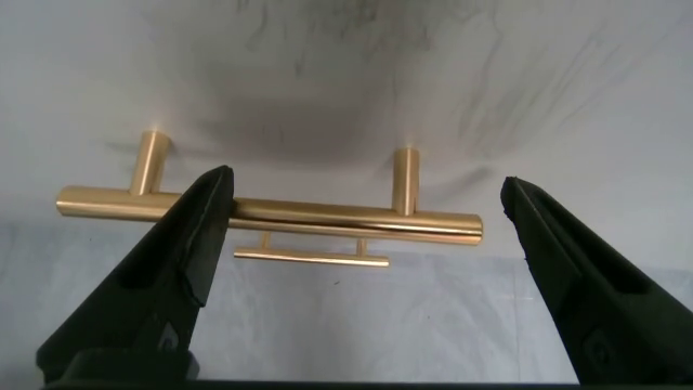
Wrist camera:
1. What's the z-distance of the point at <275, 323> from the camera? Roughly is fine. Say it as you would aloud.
forty-nine centimetres
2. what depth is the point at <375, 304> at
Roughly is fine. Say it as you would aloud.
forty-nine centimetres
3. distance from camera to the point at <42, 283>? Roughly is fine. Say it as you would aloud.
fifty-one centimetres
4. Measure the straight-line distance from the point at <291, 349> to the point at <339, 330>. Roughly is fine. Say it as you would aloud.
seven centimetres
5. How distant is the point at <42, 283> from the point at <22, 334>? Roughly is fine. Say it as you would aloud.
seven centimetres
